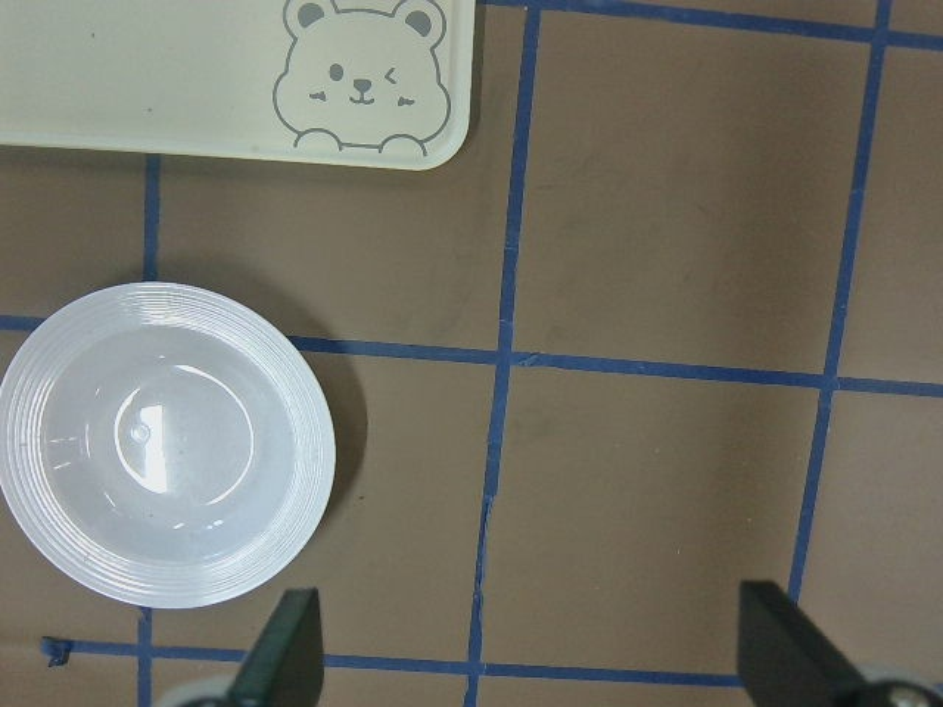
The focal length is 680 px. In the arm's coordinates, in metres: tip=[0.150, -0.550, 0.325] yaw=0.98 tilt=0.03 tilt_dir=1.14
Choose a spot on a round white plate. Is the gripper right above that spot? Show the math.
Round white plate: at (168, 433)
Spot straight below the gripper: (480, 394)
Gap right in the picture ≈ -0.220 m
Gap up in the picture ≈ -0.021 m
Picture right, in the arm's axes = (cos(yaw), sin(yaw)) = (cos(0.98), sin(0.98)) = (0.557, 0.830)
Picture up, in the arm's axes = (-sin(yaw), cos(yaw)) = (-0.830, 0.557)
Move = gap right × picture right + gap up × picture up = -0.220 × (0.557, 0.830) + (-0.021) × (-0.830, 0.557) = (-0.105, -0.194) m
Target = tip + move = (0.150, -0.550) + (-0.105, -0.194) = (0.045, -0.744) m
Distance to move = √((-0.105)² + (-0.194)²) = 0.221 m
Lined up (within 0.02 m)? 0.221 ≥ 0.02, so no
